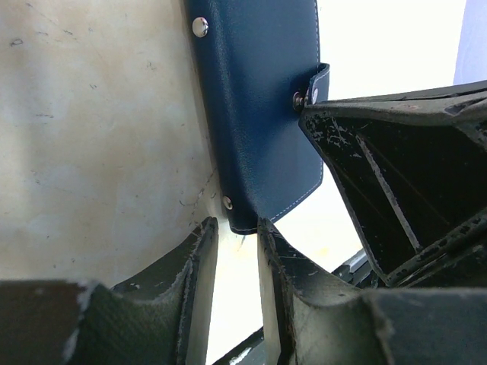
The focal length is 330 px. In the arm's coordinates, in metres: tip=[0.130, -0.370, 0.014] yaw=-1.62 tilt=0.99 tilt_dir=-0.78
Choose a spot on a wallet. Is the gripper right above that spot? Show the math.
Wallet: at (256, 41)
Spot straight below the gripper: (231, 224)
Error right in the image ≈ 0.006 m
Error up in the image ≈ 0.078 m
Image right, in the arm's axes = (cos(yaw), sin(yaw)) = (cos(-1.62), sin(-1.62)) = (-0.049, -0.999)
Image up, in the arm's axes = (-sin(yaw), cos(yaw)) = (0.999, -0.049)
Move = error right * image right + error up * image up = 0.006 * (-0.049, -0.999) + 0.078 * (0.999, -0.049) = (0.078, -0.010) m
New position = tip + move = (0.130, -0.370) + (0.078, -0.010) = (0.208, -0.380) m
Distance to move = sqrt(0.078^2 + (-0.010)^2) = 0.079 m
Lined up (within 0.02 m)? 0.079 >= 0.02, so no
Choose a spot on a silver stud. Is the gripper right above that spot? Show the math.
Silver stud: at (200, 24)
Spot straight below the gripper: (231, 224)
Error right in the image ≈ -0.019 m
Error up in the image ≈ 0.081 m
Image right, in the arm's axes = (cos(yaw), sin(yaw)) = (cos(-1.62), sin(-1.62)) = (-0.049, -0.999)
Image up, in the arm's axes = (-sin(yaw), cos(yaw)) = (0.999, -0.049)
Move = error right * image right + error up * image up = -0.019 * (-0.049, -0.999) + 0.081 * (0.999, -0.049) = (0.082, 0.015) m
New position = tip + move = (0.130, -0.370) + (0.082, 0.015) = (0.212, -0.355) m
Distance to move = sqrt(0.082^2 + 0.015^2) = 0.083 m
Lined up (within 0.02 m)? 0.083 >= 0.02, so no
